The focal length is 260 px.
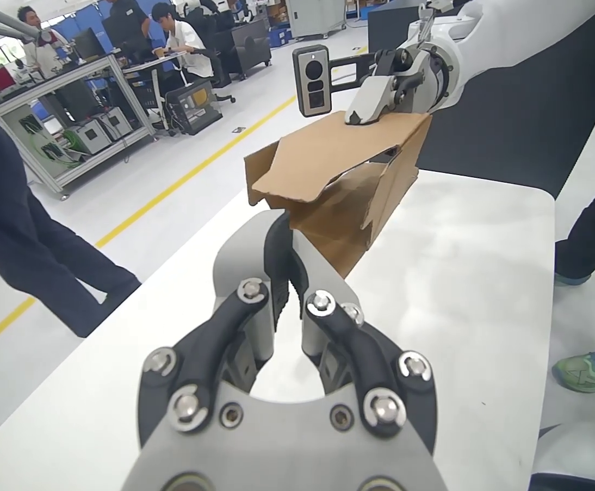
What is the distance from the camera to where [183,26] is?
2451 mm

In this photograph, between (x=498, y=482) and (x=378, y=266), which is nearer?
(x=498, y=482)

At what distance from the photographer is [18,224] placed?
74.2cm

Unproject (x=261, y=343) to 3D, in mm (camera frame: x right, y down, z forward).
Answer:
(-12, 33, 89)

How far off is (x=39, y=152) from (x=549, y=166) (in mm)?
3444

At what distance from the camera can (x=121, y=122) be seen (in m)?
2.507

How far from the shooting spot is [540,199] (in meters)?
0.440

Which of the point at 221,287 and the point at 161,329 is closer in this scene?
the point at 221,287

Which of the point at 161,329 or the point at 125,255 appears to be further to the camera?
the point at 125,255

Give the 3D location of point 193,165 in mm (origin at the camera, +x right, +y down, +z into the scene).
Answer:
(-923, -708, 2226)

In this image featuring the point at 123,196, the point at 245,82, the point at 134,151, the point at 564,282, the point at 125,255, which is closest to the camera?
the point at 564,282

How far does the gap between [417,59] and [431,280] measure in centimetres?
28.7

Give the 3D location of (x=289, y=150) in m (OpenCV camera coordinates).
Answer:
(-0.005, -0.061, 0.165)

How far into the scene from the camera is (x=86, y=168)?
2337 mm

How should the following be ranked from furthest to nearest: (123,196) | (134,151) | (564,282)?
(134,151)
(123,196)
(564,282)

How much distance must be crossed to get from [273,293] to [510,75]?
41.92 inches

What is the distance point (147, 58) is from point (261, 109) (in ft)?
4.102

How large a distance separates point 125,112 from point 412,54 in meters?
3.396

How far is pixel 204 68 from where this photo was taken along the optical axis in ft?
9.192

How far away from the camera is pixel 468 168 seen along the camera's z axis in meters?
1.032

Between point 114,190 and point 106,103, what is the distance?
1.527 metres

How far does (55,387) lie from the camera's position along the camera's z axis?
0.377 meters

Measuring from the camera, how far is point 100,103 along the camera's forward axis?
2.773 m
